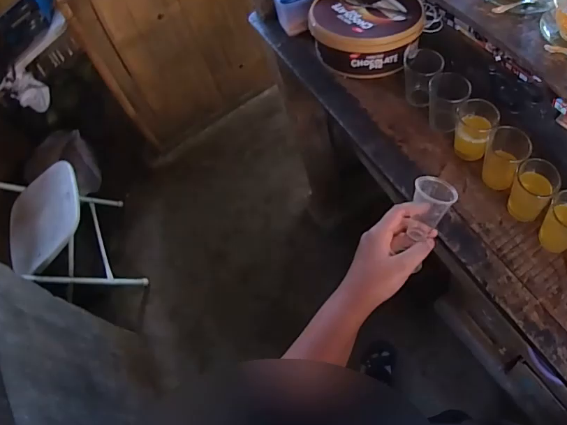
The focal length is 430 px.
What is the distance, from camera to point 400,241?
472 mm

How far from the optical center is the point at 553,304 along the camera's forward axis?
0.454m

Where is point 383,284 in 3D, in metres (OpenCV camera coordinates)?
(0.102, 0.074, 0.430)

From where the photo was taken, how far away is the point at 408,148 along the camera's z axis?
2.014 ft

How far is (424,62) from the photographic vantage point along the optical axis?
0.715 metres

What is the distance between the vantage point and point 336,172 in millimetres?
1351

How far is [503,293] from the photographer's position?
1.583 feet

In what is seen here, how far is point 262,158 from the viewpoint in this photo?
73.36 inches

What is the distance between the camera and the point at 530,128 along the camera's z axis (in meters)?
0.591

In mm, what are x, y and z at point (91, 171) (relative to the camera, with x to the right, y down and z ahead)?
(-1008, -195, 2043)

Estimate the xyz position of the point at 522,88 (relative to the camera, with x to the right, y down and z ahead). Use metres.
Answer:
(0.398, -0.219, 0.631)

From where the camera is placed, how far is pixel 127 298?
1663 mm
